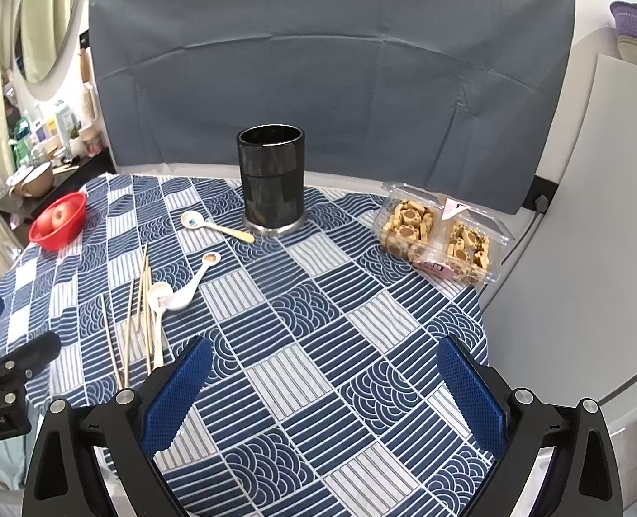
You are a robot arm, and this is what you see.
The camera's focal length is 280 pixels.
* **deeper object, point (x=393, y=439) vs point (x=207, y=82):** Point (x=207, y=82)
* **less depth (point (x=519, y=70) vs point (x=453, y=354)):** Point (x=453, y=354)
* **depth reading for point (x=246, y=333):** 33.6 centimeters
